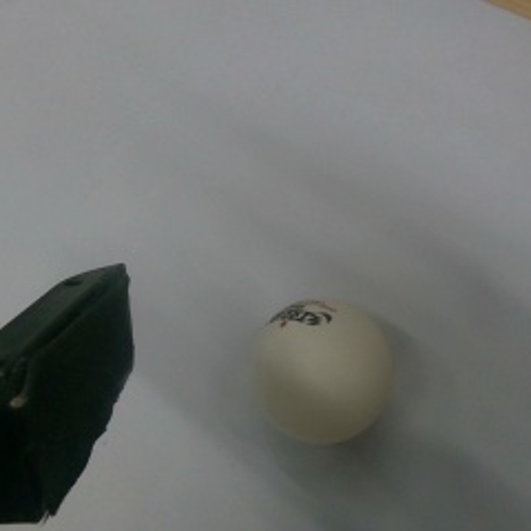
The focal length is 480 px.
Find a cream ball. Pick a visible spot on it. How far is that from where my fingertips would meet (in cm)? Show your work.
Where the fingertips would meet: pixel (324, 293), depth: about 11.2 cm
Cream ball: pixel (324, 370), depth: about 12.1 cm
Ahead = object depth - fingertip depth = 12.1 - 11.2 = 0.9 cm
Right of the fingertips: about 0.1 cm
Down from the fingertips: about 2.0 cm
Distance = sqrt(ahead^2 + right^2 + down^2) = sqrt(0.9^2 + 0.1^2 + 2.0^2) = 2.2 cm
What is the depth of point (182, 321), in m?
0.167
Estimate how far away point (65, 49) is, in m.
0.224
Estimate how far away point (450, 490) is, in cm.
14.2
